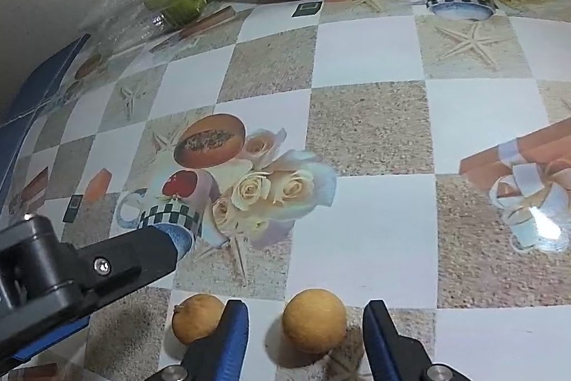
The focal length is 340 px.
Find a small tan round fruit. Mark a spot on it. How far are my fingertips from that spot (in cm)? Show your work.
Where the fingertips would meet: at (304, 316), depth ≈ 12.9 cm
Small tan round fruit: at (314, 317), depth ≈ 12.4 cm
Forward = object depth - fingertip depth = 12.4 - 12.9 = -0.5 cm
Right of the fingertips ≈ 0.4 cm
Down from the fingertips ≈ -0.1 cm
Distance = √(forward² + right² + down²) = √((-0.5)² + 0.4² + (-0.1)²) = 0.6 cm
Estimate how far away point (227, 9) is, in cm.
27.3
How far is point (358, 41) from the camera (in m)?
0.20
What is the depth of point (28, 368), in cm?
19.2
